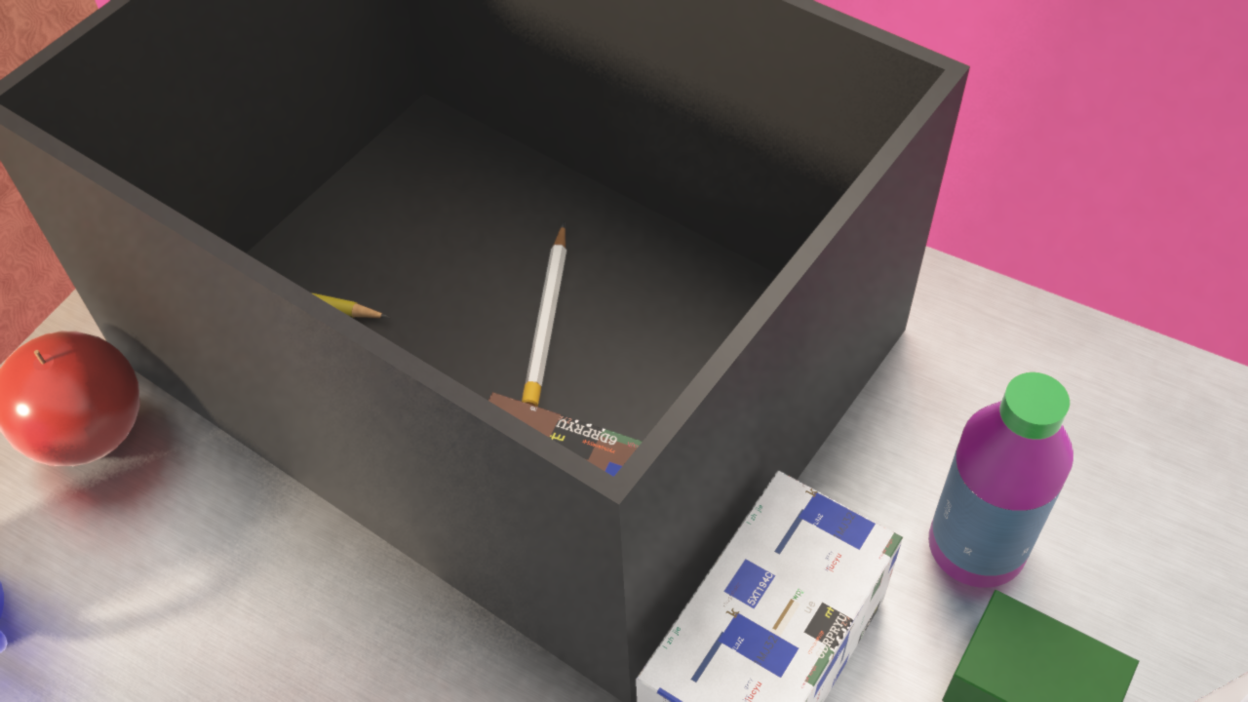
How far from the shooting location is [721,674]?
0.63 metres

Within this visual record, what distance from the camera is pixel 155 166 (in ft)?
2.54

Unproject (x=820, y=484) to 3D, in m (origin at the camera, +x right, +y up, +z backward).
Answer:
(0.115, -0.078, -0.772)

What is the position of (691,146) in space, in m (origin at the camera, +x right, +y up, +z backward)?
(0.042, 0.127, -0.821)

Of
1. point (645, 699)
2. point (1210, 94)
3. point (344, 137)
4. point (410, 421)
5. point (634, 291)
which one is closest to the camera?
point (410, 421)

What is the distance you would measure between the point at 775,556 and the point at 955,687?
0.12 meters

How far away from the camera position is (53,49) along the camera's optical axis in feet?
2.24

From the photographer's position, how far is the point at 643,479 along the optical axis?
528mm

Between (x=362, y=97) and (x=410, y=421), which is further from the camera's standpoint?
(x=362, y=97)

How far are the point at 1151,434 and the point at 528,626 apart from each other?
1.265 ft

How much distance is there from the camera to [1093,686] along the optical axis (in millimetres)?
660

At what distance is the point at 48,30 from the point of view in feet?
3.80

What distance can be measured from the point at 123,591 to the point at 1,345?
61.3cm

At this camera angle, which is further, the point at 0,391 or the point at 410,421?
the point at 0,391

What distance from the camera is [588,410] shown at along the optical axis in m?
0.80

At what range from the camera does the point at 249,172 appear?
84.7cm

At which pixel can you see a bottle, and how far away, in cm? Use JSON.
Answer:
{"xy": [1003, 483], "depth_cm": 64.7}

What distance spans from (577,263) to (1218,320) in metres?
1.03
